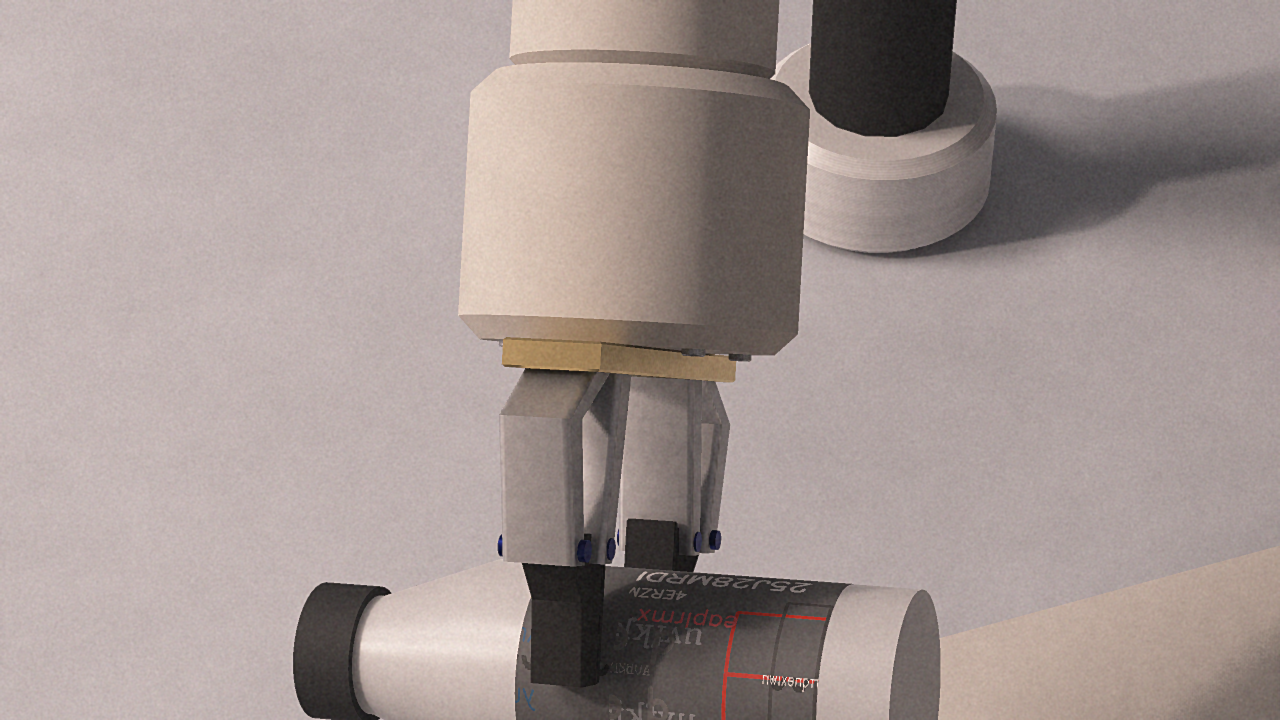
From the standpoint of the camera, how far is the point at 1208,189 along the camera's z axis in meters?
0.935

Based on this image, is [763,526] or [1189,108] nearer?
[763,526]

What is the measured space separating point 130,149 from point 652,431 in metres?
0.314

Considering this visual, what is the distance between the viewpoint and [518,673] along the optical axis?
64.8cm

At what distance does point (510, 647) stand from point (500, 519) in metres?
0.186

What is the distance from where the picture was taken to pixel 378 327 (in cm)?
89.0

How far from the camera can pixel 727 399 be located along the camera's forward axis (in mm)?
869

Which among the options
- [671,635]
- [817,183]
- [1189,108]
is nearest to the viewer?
[671,635]

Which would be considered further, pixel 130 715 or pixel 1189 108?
pixel 1189 108

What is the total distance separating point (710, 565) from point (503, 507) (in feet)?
0.685

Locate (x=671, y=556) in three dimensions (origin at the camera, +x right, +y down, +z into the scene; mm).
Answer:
(7, 43, 687)

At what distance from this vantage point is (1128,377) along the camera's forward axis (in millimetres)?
875

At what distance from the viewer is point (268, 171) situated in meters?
0.941

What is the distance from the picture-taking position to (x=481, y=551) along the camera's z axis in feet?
2.711

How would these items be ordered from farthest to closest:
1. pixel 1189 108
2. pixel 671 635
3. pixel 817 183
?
pixel 1189 108, pixel 817 183, pixel 671 635

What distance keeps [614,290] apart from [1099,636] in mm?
228

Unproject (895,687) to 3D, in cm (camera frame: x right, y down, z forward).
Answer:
(5.1, 6.6, 62.8)

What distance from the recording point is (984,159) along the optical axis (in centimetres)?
90.8

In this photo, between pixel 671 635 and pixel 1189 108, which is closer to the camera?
pixel 671 635

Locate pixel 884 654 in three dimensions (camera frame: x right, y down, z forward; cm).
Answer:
(4.9, 5.9, 62.7)

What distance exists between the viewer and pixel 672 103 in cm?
63.2

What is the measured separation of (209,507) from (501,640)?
207 millimetres

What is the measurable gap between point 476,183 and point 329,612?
10.0 centimetres
